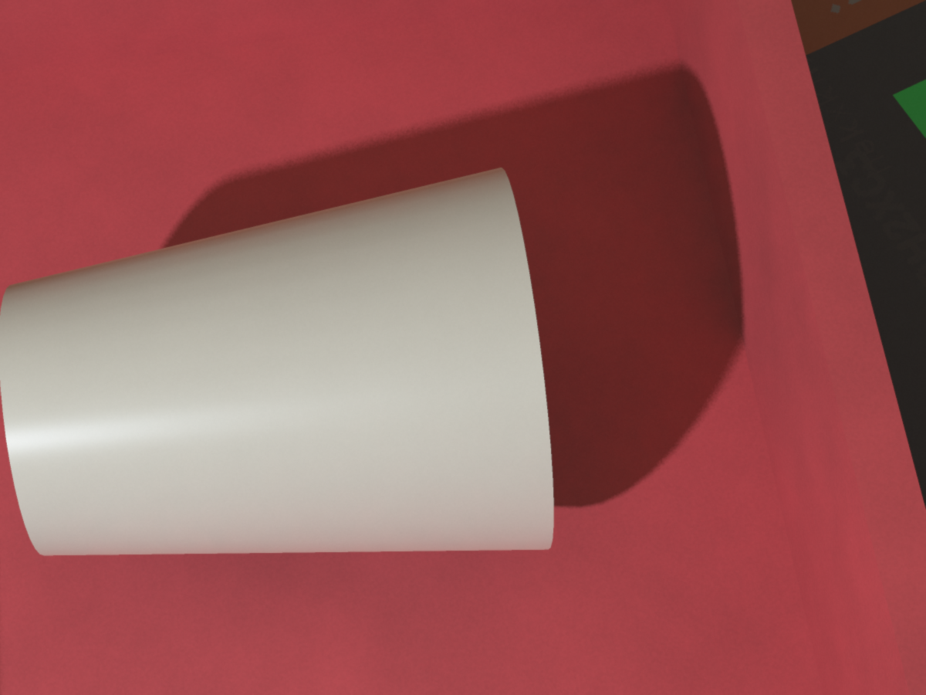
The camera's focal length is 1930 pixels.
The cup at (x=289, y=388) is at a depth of 39.3 cm.
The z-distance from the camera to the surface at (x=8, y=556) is 45.7 cm.
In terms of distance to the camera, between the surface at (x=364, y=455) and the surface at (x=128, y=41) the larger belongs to the surface at (x=128, y=41).
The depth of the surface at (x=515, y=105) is 51.5 cm.
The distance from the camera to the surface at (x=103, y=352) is 39.7 cm.
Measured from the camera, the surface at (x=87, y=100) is 51.7 cm away.
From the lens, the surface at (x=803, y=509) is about 43.7 cm away.
